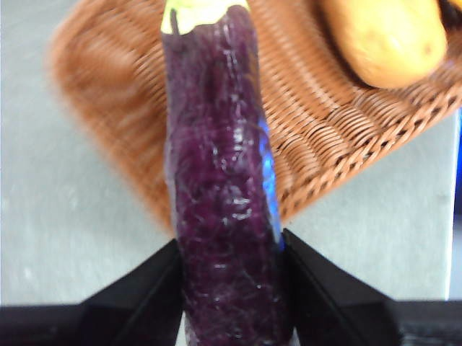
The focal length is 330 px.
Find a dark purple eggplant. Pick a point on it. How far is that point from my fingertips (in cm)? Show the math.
Where the fingertips would meet: pixel (236, 239), depth ~ 13.3 cm
Dark purple eggplant: pixel (220, 181), depth ~ 9.4 cm
Forward = object depth - fingertip depth = 9.4 - 13.3 = -3.9 cm
Right of the fingertips ~ -0.5 cm
Down from the fingertips ~ -2.5 cm
Straight-line distance = sqrt(forward**2 + right**2 + down**2) = sqrt((-3.9)**2 + (-0.5)**2 + (-2.5)**2) = 4.7 cm
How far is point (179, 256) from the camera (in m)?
0.11
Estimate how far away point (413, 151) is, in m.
0.28
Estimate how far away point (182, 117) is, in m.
0.10
